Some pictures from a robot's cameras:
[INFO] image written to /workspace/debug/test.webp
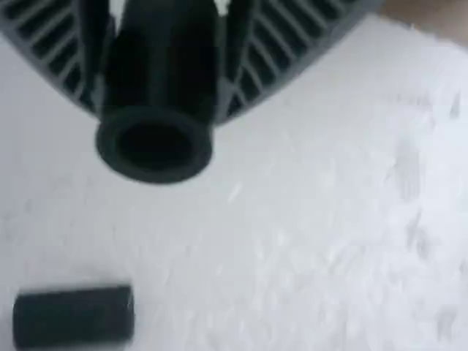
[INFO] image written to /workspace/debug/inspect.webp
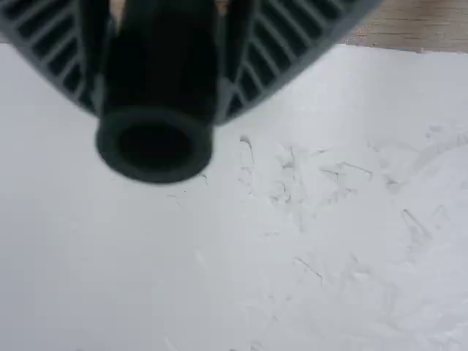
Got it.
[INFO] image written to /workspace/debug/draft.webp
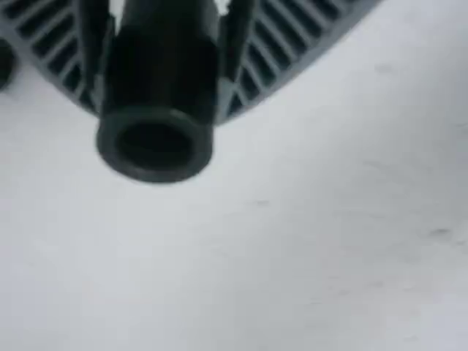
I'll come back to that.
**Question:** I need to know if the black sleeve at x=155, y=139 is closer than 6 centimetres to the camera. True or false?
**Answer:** false

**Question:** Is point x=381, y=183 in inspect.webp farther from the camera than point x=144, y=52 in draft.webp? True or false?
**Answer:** true

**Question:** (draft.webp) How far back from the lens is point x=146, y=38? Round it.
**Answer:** 8 centimetres

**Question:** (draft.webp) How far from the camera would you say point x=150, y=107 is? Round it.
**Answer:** 7 centimetres

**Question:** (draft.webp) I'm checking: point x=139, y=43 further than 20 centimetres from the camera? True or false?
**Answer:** false

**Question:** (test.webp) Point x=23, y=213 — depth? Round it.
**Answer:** 27 centimetres

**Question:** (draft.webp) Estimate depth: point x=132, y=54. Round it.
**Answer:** 8 centimetres

